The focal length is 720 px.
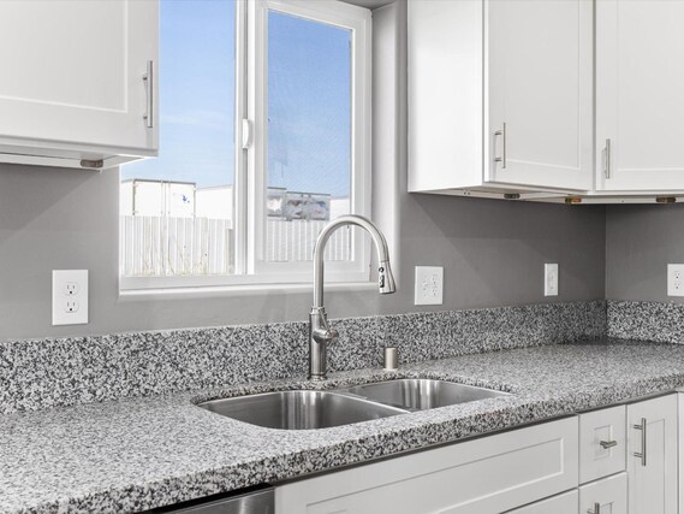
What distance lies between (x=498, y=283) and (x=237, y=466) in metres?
1.52

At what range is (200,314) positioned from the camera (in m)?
1.73

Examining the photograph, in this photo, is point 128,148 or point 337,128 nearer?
point 128,148

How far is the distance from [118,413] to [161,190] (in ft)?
2.00

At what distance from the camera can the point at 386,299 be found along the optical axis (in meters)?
2.12

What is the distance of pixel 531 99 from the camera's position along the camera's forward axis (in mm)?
2070

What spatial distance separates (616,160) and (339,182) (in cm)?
89

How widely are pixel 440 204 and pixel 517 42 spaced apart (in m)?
0.53

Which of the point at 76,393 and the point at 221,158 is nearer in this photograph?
the point at 76,393

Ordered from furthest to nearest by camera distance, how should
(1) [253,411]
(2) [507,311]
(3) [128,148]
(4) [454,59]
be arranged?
(2) [507,311]
(4) [454,59]
(1) [253,411]
(3) [128,148]

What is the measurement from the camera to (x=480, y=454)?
145 centimetres

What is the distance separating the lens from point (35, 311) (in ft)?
4.92

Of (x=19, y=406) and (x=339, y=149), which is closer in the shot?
(x=19, y=406)

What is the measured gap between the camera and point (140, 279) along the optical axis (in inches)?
68.5

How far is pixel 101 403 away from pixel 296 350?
1.72 ft

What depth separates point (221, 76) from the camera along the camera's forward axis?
1.93 meters

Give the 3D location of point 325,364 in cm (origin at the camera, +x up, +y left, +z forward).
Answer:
(-27, 4, 184)

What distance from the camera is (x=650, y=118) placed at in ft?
7.46

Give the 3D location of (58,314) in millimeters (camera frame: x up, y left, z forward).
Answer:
(-121, 593, 1521)

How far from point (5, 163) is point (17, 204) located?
0.08m

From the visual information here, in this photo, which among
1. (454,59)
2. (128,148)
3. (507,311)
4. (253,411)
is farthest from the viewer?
(507,311)

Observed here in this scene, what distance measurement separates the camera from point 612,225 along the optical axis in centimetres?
283

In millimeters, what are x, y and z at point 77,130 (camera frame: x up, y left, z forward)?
(220, 460, 1267)
